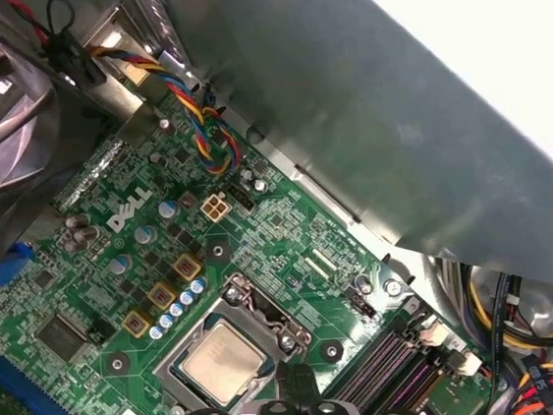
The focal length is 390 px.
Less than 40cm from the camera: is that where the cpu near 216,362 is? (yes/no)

yes

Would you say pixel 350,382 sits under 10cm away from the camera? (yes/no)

no

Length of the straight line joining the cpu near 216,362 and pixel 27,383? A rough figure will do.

That's roughly 9cm.

